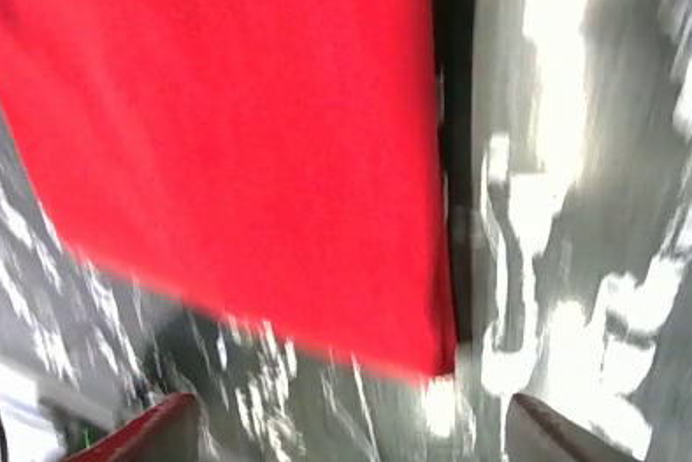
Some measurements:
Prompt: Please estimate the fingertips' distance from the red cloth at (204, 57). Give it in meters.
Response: roughly 0.137 m

